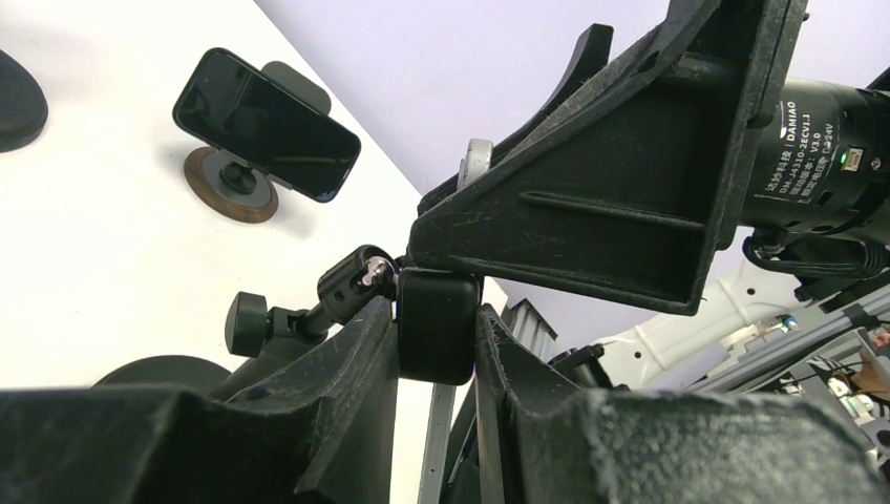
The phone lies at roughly 37.9 cm from the camera.
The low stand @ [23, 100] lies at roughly 32.4 cm from the camera.
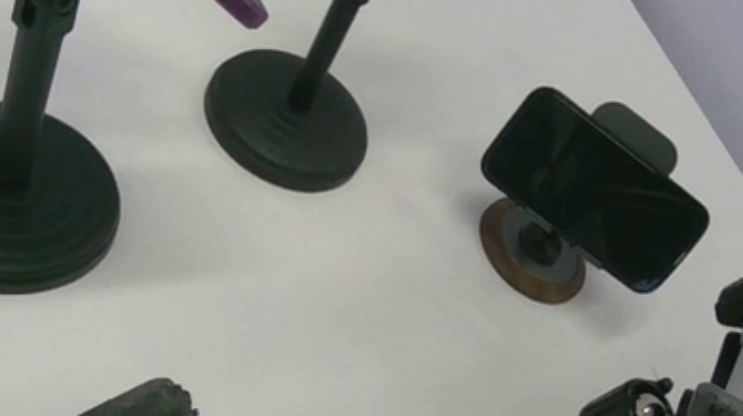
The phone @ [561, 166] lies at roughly 54.8 cm from the camera.
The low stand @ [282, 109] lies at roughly 54.2 cm from the camera.
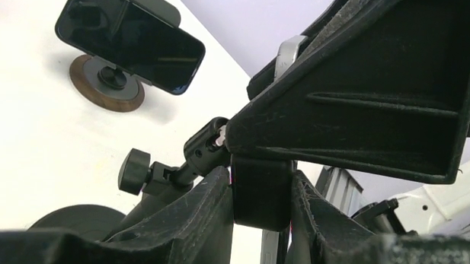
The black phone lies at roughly 35.2 cm from the camera.
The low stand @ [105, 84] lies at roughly 40.7 cm from the camera.
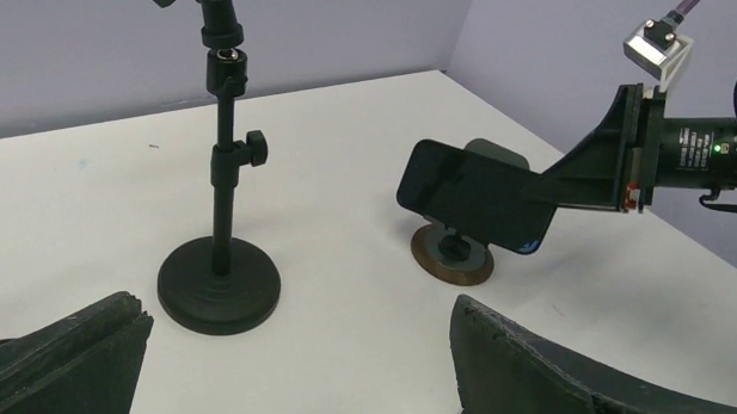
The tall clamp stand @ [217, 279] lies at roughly 46.8 cm from the camera.
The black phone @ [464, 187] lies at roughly 50.2 cm from the camera.
